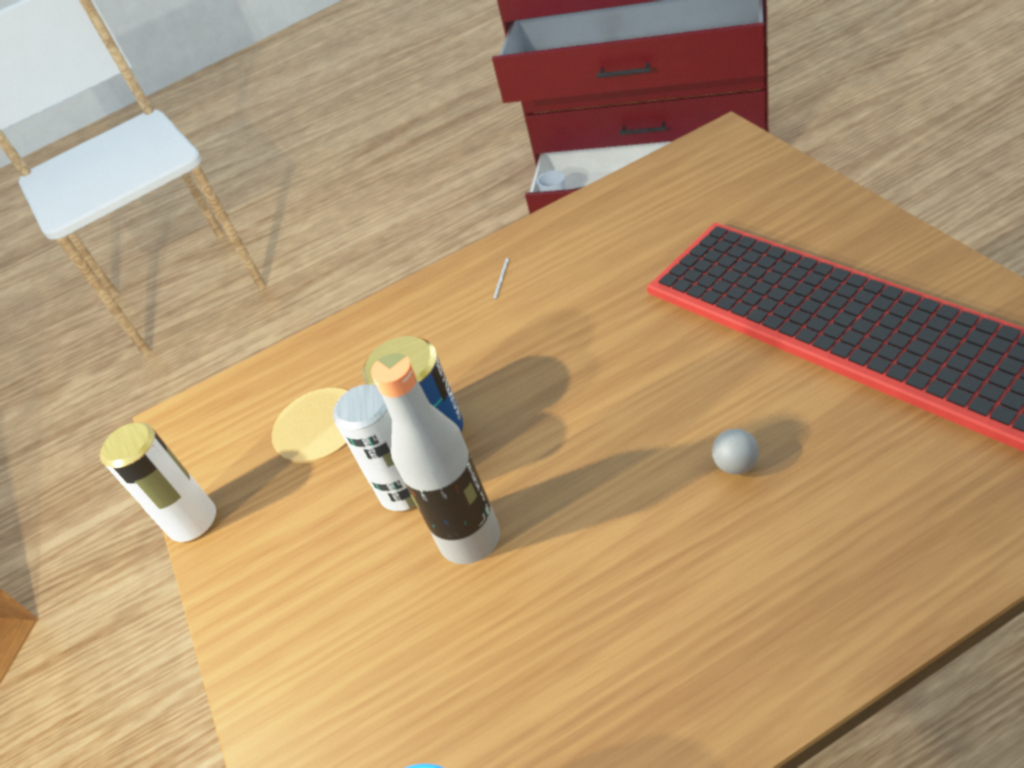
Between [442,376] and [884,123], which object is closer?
[442,376]

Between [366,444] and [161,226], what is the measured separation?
2.56 m

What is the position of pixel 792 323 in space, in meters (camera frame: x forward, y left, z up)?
(0.885, -0.285, 0.061)

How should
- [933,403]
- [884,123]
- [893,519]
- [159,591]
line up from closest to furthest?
[893,519]
[933,403]
[159,591]
[884,123]

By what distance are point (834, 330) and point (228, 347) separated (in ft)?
6.42

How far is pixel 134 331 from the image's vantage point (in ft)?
8.08

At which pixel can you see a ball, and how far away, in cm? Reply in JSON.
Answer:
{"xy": [735, 451], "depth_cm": 76.9}

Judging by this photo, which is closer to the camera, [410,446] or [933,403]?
[410,446]

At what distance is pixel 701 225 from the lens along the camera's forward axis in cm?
104.9

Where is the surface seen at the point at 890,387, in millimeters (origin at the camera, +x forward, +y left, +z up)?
(810, -352, -3)

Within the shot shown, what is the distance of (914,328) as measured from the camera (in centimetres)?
84.5

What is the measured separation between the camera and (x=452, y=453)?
2.303ft

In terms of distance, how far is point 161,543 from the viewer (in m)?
2.02

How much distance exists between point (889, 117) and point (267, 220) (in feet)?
6.38

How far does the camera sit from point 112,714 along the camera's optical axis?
1.74 meters

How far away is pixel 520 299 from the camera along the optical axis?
1.03 m

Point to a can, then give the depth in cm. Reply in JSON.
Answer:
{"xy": [372, 443], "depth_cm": 77.6}

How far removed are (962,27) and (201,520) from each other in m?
2.84

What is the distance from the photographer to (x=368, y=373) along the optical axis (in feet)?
2.74
